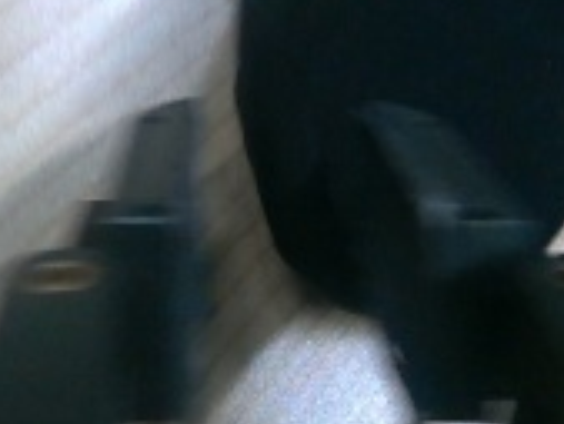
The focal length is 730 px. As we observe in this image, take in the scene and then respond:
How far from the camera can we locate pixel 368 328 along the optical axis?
0.376ft

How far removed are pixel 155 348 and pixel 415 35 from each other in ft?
0.268

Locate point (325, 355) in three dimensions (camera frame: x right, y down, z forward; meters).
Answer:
(0.007, 0.022, 0.119)

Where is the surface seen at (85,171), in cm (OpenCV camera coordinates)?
(-3.2, -0.6, 11.3)

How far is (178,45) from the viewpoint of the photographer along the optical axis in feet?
0.413

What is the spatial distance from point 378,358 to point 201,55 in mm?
59

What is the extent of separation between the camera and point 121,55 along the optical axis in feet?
0.398

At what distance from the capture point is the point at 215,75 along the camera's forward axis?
123mm

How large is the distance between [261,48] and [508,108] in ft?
0.156

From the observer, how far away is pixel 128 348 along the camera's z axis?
0.076m

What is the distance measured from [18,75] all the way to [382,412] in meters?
0.080

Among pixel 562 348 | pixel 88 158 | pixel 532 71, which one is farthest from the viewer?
pixel 532 71

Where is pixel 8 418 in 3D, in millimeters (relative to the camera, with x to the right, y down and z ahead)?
(-21, 15, 54)

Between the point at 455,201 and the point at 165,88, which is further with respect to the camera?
the point at 165,88

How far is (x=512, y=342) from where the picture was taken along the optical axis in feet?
0.240

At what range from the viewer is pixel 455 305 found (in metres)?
0.077

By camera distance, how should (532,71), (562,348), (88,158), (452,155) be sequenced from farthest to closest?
(532,71), (88,158), (452,155), (562,348)

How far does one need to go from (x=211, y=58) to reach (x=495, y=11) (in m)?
0.059

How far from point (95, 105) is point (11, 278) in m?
0.054

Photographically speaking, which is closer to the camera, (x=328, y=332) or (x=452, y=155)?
(x=452, y=155)

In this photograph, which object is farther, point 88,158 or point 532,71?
point 532,71

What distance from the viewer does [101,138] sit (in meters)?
0.116

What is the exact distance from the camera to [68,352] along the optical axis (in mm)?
61
